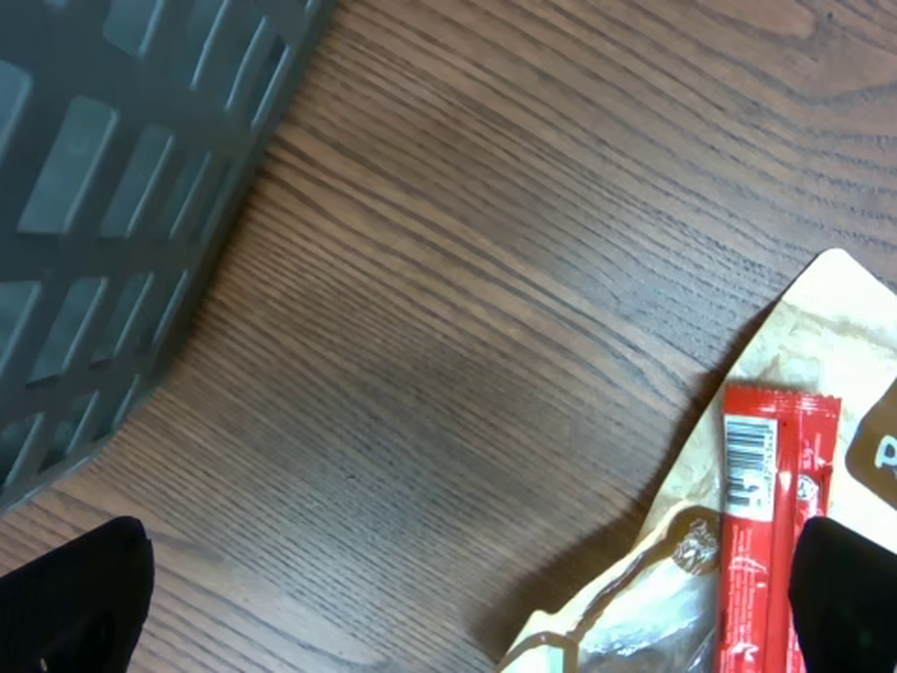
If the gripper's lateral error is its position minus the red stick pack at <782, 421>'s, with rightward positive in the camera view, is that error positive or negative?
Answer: Negative.
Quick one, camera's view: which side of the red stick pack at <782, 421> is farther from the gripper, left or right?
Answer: Right.
